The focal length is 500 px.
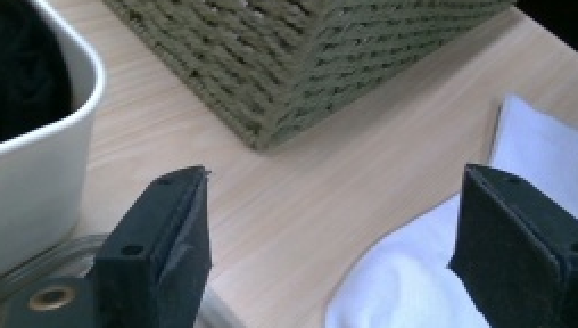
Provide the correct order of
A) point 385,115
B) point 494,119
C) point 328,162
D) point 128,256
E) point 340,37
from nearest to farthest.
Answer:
point 128,256 < point 340,37 < point 328,162 < point 385,115 < point 494,119

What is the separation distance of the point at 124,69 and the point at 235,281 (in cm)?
13.3

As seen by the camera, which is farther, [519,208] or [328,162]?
[328,162]

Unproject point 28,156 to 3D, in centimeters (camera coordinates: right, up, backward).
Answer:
(-7.2, 0.2, -13.6)

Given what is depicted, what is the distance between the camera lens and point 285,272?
8.74 inches

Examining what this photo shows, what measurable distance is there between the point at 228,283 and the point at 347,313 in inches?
2.13

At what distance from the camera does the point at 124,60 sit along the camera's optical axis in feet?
0.891

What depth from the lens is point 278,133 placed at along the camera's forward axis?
0.259 m

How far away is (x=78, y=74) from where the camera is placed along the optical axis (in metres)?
0.164

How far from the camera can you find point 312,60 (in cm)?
22.9

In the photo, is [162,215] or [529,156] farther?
[529,156]

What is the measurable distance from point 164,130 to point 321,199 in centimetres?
8.7

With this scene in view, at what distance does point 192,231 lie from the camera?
0.089 metres

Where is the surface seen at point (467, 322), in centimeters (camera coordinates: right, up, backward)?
(8.6, -7.6, -23.7)

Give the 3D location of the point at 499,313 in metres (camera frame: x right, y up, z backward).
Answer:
(0.037, -0.027, -0.087)

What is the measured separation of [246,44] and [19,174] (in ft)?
0.413

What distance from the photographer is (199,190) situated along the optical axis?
3.80 inches

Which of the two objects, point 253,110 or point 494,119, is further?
point 494,119

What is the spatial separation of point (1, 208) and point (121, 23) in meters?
0.172

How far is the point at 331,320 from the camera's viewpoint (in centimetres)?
21.4

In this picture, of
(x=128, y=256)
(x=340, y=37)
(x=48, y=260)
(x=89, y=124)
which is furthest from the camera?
(x=340, y=37)

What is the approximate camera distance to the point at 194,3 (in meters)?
0.243

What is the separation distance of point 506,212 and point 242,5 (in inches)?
6.74
